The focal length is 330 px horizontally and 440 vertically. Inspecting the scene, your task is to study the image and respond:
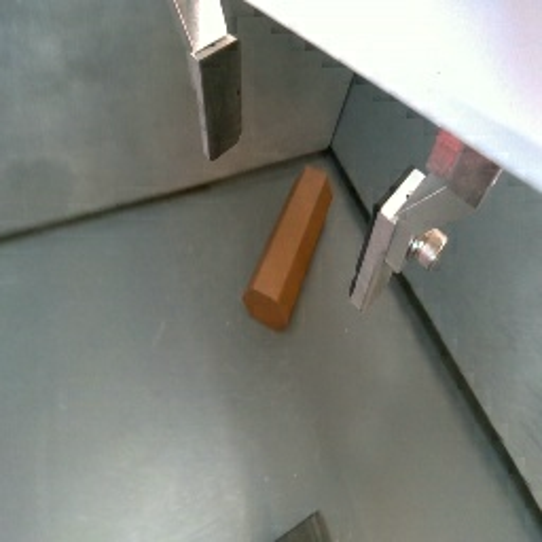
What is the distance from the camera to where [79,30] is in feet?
0.785

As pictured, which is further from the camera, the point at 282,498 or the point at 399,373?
the point at 399,373

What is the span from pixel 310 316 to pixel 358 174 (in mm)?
111

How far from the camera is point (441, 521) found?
0.593 ft

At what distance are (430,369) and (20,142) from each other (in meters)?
0.315

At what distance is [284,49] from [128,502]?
275 mm

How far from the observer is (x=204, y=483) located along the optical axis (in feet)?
0.601

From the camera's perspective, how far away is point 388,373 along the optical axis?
22.0 cm

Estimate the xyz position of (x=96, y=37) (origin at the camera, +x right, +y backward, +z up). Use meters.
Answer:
(-0.124, -0.243, 0.131)

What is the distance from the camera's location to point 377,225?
107mm

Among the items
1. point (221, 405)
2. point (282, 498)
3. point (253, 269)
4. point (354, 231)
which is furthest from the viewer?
point (354, 231)

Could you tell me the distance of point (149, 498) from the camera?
7.01 inches

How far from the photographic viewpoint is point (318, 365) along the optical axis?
0.720 feet

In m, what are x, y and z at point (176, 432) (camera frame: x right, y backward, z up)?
(-0.052, -0.195, -0.071)

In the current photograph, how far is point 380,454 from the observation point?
0.196 m

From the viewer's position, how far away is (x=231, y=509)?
0.585 ft

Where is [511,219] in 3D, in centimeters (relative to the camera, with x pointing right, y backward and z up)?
(15.7, -20.9, 2.6)

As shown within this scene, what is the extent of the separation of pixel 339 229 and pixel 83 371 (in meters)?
0.203

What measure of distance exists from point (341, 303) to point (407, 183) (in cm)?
14.1

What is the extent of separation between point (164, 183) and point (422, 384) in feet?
0.733

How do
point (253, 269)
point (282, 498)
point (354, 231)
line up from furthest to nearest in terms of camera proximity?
point (354, 231) > point (253, 269) > point (282, 498)

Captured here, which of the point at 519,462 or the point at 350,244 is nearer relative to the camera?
the point at 519,462

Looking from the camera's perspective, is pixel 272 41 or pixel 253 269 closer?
pixel 253 269
